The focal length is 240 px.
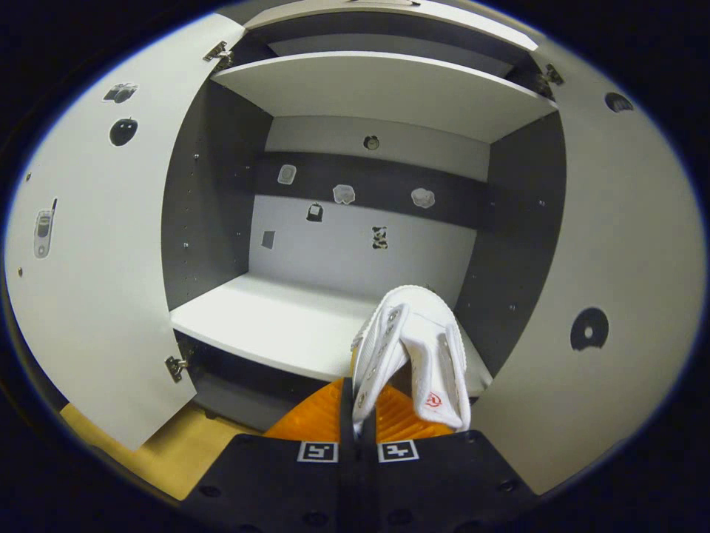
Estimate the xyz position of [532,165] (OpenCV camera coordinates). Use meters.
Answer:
(0.249, -0.164, 0.231)

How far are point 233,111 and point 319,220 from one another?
12.39 inches

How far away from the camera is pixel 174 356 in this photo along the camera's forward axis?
0.897ft

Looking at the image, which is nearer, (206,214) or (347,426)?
(347,426)

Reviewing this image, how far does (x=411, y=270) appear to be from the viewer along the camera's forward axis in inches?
18.95

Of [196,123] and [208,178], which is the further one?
[208,178]

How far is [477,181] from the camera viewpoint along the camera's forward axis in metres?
0.409

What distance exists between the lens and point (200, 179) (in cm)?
29.0

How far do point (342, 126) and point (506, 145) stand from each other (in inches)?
13.04

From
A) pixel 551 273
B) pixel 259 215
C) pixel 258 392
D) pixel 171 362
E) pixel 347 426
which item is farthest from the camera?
pixel 259 215

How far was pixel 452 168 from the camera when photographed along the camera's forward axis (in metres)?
0.411

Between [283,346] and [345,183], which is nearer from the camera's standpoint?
[283,346]

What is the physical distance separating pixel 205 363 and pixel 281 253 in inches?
12.92

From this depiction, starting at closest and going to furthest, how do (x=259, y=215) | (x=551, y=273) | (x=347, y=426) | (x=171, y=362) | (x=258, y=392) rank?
(x=347, y=426)
(x=551, y=273)
(x=171, y=362)
(x=258, y=392)
(x=259, y=215)

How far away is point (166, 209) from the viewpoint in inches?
9.33

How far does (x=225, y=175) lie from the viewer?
1.152 feet

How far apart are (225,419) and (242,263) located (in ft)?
1.440

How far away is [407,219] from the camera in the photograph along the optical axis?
1.489 ft

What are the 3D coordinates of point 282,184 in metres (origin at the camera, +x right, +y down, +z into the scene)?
(-0.155, -0.201, 0.465)

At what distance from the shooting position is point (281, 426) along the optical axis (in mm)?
80

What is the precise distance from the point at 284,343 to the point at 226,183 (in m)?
0.332

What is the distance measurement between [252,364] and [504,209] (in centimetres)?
61.7

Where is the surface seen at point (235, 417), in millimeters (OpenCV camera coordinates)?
(-217, 308, 300)
